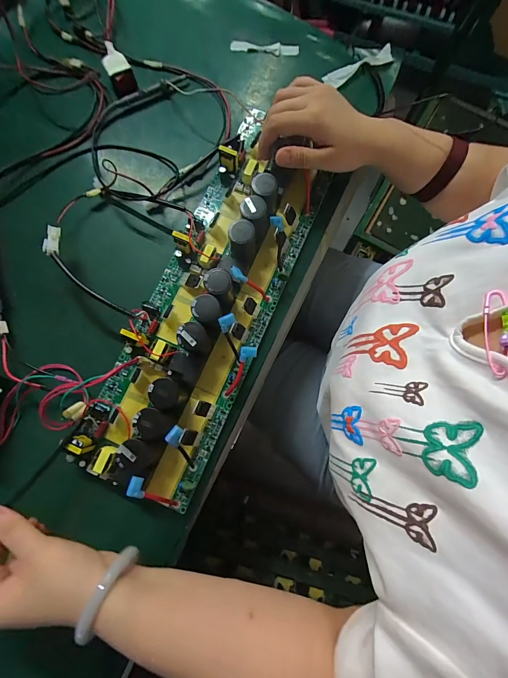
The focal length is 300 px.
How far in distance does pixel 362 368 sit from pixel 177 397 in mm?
177

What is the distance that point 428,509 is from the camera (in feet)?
0.609

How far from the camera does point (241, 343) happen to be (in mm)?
343

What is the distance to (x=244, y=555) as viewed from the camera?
63.5 centimetres

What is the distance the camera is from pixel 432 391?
20.9 cm

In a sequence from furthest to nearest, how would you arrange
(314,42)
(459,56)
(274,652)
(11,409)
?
(459,56)
(314,42)
(11,409)
(274,652)

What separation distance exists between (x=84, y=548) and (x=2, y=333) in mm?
239

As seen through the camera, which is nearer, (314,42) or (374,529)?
(374,529)

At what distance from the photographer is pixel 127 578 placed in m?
0.247

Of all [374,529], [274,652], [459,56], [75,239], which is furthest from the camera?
[459,56]

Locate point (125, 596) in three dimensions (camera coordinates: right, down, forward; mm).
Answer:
(-100, 200, 235)

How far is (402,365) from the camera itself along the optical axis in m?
0.230

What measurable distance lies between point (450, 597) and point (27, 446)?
1.265 ft

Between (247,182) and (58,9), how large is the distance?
368 millimetres

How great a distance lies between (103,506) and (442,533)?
311mm

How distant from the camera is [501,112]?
114.1cm

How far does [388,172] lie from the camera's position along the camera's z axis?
0.354 metres

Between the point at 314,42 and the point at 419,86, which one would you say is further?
the point at 419,86

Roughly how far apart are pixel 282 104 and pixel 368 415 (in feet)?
1.057

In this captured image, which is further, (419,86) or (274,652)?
(419,86)

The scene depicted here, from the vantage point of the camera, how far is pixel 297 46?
41.0cm

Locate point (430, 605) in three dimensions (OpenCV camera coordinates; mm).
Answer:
(100, 151, 172)

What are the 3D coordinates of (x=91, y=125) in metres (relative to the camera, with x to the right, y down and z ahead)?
(-0.208, -0.274, 0.388)
